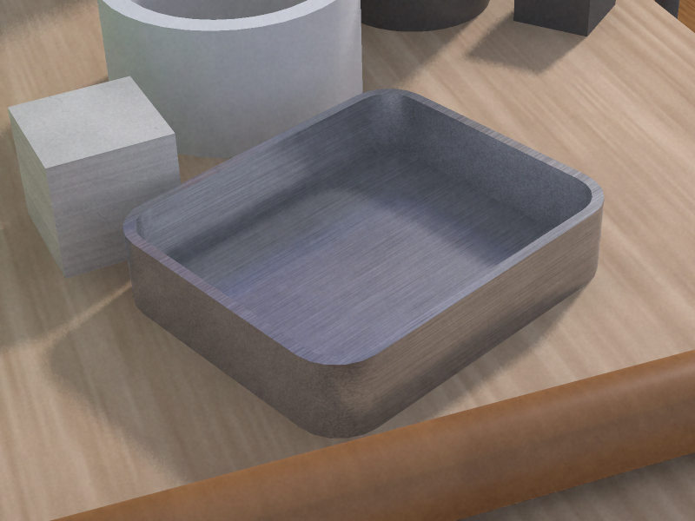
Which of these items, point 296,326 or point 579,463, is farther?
point 296,326

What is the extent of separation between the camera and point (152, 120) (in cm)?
42.4

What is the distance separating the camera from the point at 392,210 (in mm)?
446

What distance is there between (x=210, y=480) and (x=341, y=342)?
8.2 cm

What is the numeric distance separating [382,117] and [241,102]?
0.155 ft

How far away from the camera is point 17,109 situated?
431 millimetres

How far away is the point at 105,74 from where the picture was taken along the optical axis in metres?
0.53

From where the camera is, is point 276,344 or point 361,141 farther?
point 361,141

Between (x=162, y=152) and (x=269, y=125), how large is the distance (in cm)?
6.4

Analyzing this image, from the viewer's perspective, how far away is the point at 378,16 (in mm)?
549

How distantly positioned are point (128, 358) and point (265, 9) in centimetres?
18.9

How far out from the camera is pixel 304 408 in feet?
1.20

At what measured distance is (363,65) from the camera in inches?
20.84

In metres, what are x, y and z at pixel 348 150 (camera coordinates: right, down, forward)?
(0.000, -0.036, 0.465)

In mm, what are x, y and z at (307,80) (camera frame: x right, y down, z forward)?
(-13, -60, 472)

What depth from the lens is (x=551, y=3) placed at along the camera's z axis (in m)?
0.54

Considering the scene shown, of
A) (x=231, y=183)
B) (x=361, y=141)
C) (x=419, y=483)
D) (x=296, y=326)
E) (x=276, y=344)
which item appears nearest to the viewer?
(x=419, y=483)

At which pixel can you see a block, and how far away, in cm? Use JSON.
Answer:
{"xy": [91, 168], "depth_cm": 41.1}
